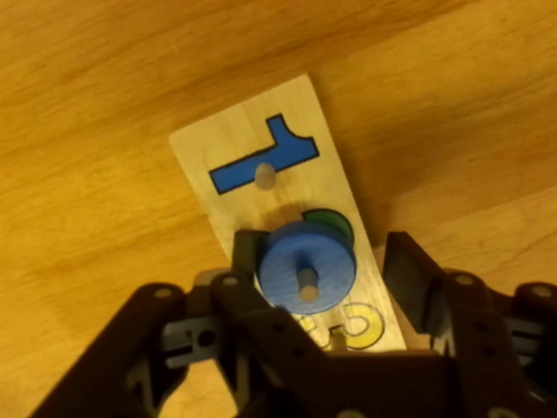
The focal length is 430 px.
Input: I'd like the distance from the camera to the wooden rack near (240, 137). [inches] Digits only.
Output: 6.3
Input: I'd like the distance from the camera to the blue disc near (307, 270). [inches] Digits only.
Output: 6.1
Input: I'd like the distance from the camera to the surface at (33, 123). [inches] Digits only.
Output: 6.2
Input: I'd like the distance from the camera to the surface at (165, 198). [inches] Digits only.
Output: 6.8
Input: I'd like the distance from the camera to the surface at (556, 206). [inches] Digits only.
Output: 7.0
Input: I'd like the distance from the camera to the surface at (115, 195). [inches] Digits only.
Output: 6.7
